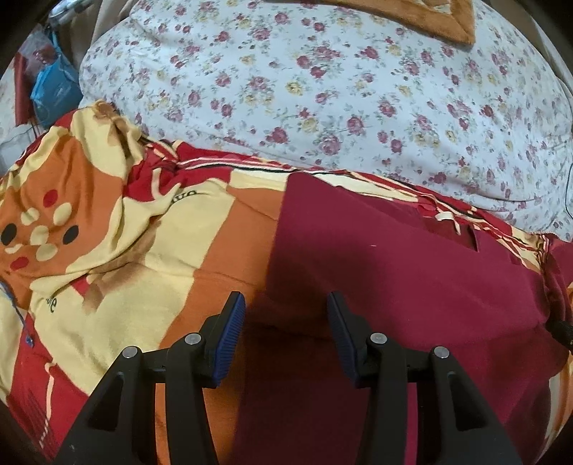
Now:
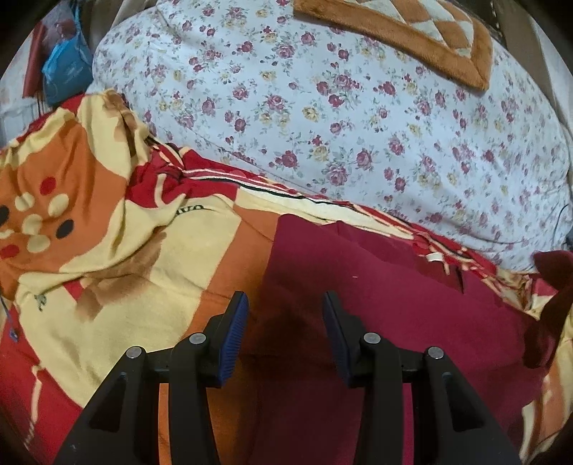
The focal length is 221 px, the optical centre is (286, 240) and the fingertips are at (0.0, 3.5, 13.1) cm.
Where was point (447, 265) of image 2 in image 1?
[458, 225]
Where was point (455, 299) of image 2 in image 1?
[469, 259]
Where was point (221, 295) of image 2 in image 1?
[215, 272]
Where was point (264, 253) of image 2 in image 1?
[259, 228]
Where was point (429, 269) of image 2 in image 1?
[439, 228]
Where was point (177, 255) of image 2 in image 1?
[171, 240]
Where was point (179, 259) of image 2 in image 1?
[173, 243]
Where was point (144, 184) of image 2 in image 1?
[141, 180]
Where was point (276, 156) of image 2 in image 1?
[266, 134]
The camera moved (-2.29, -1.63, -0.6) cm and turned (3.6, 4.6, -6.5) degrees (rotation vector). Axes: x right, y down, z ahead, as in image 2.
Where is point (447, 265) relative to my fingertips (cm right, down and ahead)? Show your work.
In image 1: (458, 225)
Lens distortion: too large to triangulate
Depth by eye ≈ 25.8 cm
Right of the camera ≈ 23.4 cm
Down from the camera ≈ 3.7 cm
Offset = (right, down, depth) − fingertips = (23.4, 3.7, 25.8) − (0.0, 3.5, 13.1) = (23.4, 0.2, 12.7) cm
Between the fingers? no
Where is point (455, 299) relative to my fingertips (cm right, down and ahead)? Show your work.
In image 1: (469, 259)
Lens distortion: too large to triangulate
Depth by eye ≈ 18.9 cm
Right of the camera ≈ 19.1 cm
Down from the camera ≈ 6.8 cm
Offset = (right, down, depth) − fingertips = (19.1, 6.8, 18.9) − (0.0, 3.5, 13.1) = (19.1, 3.3, 5.8) cm
Between the fingers? no
